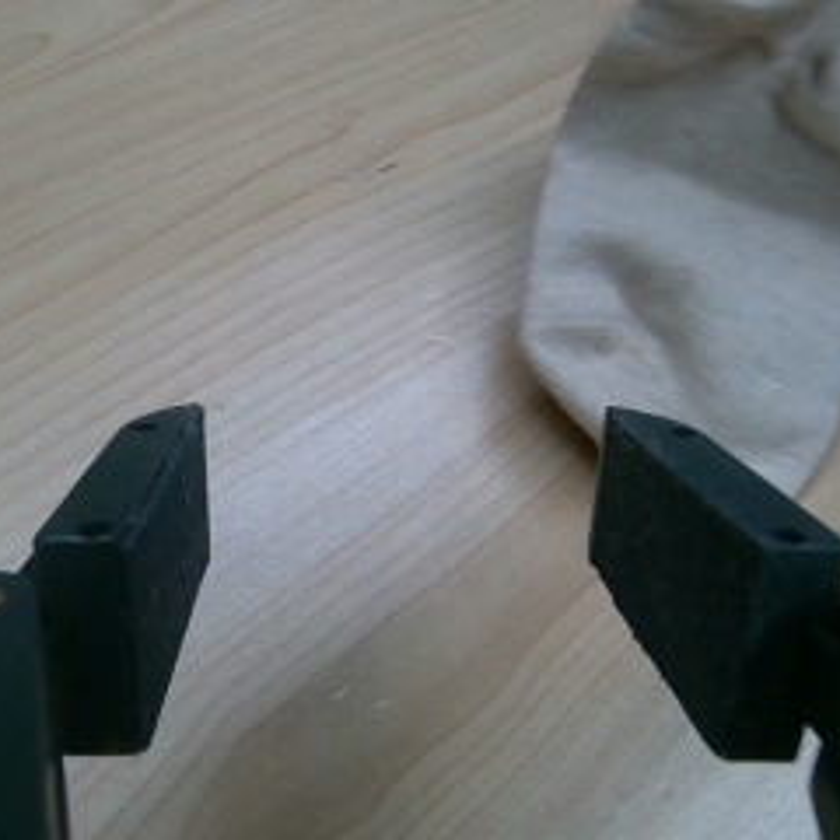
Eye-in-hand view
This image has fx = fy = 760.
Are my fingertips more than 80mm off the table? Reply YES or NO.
NO
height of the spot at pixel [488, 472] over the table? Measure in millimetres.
About 0mm
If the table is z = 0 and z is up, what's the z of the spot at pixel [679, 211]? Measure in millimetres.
About 25mm
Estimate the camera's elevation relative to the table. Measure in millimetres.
About 140mm
